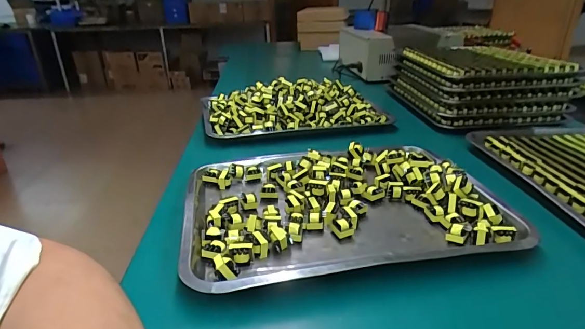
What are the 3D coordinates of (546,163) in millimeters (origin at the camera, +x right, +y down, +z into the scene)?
(383, -1, 559)

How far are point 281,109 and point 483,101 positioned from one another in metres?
0.402

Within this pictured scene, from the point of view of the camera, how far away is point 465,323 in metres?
0.347

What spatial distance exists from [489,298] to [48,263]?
38.6 centimetres

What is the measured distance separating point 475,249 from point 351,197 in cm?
16.3

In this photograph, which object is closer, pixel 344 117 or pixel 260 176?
pixel 260 176

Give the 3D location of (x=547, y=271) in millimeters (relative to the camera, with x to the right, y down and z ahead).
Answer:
(257, 108, 372)

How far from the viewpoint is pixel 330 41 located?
165.9 centimetres

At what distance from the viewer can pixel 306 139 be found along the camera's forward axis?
0.712m

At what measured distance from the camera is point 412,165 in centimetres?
52.3

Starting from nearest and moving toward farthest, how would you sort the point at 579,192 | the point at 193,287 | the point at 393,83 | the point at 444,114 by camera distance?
the point at 193,287, the point at 579,192, the point at 444,114, the point at 393,83

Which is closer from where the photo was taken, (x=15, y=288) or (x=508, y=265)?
(x=15, y=288)

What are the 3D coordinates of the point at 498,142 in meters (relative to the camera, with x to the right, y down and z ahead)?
(0.345, -0.036, 0.621)

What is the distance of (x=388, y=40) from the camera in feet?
3.541

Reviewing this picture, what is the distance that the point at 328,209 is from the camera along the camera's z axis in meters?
0.453

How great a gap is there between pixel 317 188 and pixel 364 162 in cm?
14.2

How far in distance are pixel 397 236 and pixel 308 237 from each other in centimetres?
10.5

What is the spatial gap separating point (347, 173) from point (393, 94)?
21.14 inches

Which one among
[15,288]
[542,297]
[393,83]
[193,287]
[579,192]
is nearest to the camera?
[15,288]

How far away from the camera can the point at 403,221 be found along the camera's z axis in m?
0.467

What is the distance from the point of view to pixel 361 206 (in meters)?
0.462

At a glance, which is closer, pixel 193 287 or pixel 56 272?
pixel 56 272

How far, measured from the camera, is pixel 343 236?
16.57 inches
